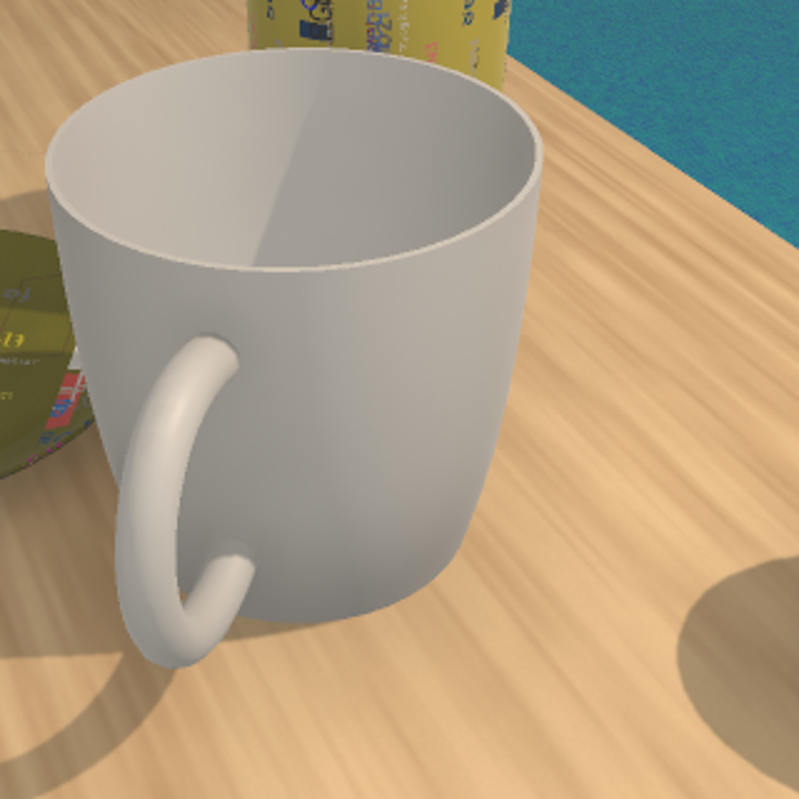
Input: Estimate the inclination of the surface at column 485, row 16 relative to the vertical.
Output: about 0°
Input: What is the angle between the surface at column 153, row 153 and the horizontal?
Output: about 89°
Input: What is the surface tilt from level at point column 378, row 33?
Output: about 90°
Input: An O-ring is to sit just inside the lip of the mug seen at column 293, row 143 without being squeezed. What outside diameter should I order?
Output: about 92 millimetres
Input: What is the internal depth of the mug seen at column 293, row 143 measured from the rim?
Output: about 87 millimetres
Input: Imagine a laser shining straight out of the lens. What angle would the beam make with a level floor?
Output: about 37°
